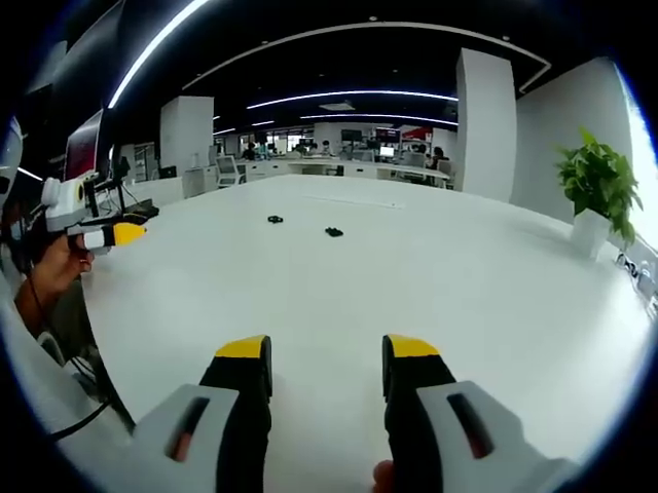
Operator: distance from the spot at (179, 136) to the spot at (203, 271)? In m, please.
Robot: 5.150
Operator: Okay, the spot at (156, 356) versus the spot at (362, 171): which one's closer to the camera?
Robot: spot at (156, 356)
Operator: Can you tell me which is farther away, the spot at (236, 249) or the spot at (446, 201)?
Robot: spot at (446, 201)
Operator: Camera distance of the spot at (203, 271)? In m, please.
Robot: 0.236
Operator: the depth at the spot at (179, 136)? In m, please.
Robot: 3.510
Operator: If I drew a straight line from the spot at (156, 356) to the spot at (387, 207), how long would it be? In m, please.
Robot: 0.523
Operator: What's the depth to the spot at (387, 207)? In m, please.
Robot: 0.518
